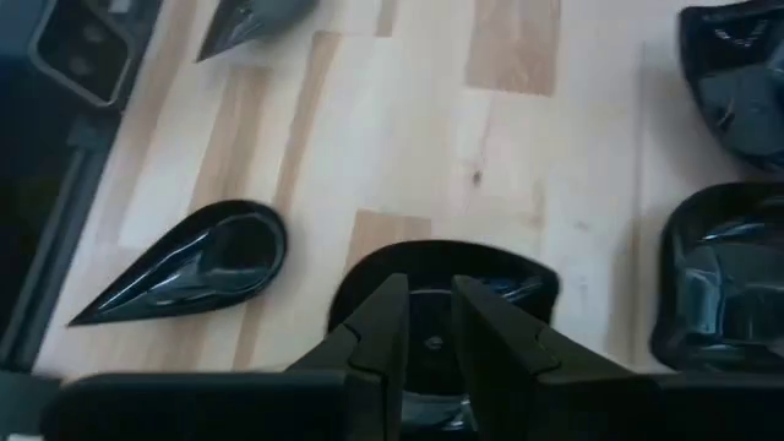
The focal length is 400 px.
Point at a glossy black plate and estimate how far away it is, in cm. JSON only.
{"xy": [213, 261], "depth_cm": 18.5}
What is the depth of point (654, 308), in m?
0.17
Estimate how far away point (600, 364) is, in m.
0.06
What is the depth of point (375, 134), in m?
0.21
